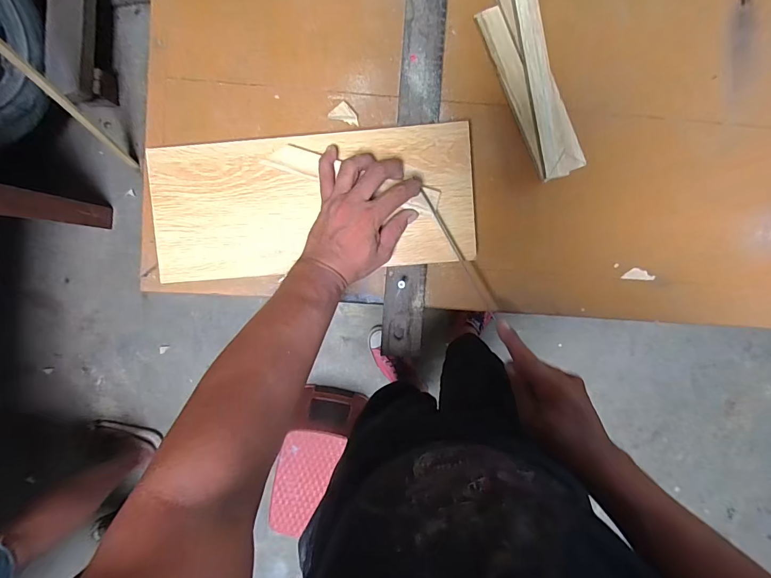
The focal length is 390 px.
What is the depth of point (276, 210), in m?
0.441
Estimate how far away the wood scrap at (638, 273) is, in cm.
48.4
